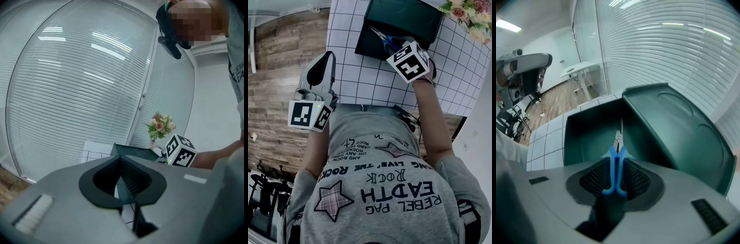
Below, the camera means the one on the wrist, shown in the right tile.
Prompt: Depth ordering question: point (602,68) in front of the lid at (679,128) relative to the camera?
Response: no

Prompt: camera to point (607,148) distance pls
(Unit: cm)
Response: 14.5

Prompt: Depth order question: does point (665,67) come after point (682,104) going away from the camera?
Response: yes

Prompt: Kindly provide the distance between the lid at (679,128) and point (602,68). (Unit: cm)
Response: 113.0

